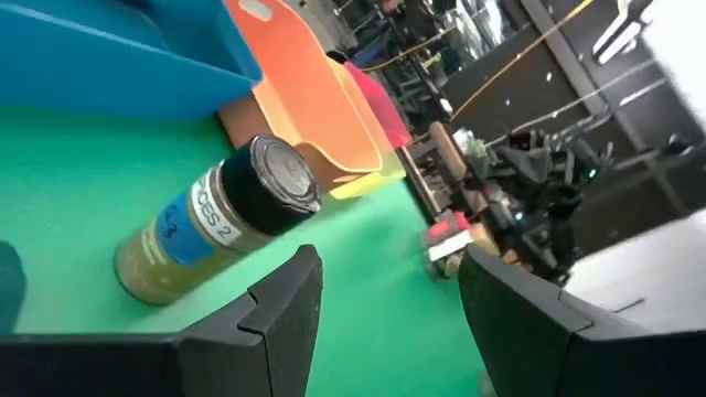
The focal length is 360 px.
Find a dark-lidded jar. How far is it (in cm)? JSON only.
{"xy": [221, 215], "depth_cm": 15.9}
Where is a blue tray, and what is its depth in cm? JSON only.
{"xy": [121, 55], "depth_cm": 19.1}
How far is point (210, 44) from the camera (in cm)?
29.4
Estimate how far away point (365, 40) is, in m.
4.162
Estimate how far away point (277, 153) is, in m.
0.162
